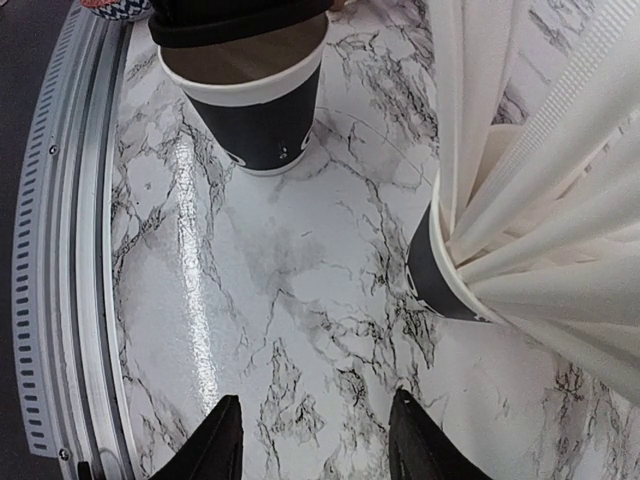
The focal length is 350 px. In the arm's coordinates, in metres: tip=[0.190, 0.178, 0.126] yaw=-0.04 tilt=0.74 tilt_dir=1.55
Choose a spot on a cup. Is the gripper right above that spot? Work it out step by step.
Cup: at (252, 87)
Where the gripper would land: (317, 373)
Offset right in the image: about -0.026 m
Offset up in the image: about 0.128 m
Image right, in the arm's axes = (cos(yaw), sin(yaw)) = (cos(-0.04), sin(-0.04)) = (0.999, -0.040)
Image up, in the arm's axes = (-sin(yaw), cos(yaw)) = (0.040, 0.999)
Move = offset right * image right + offset up * image up = -0.026 * (0.999, -0.040) + 0.128 * (0.040, 0.999) = (-0.021, 0.129) m
New position = tip + move = (0.190, 0.178) + (-0.021, 0.129) = (0.169, 0.307) m
Length of the move = sqrt((-0.021)^2 + 0.129^2) = 0.131 m
Lined up (within 0.02 m)? 0.131 >= 0.02, so no
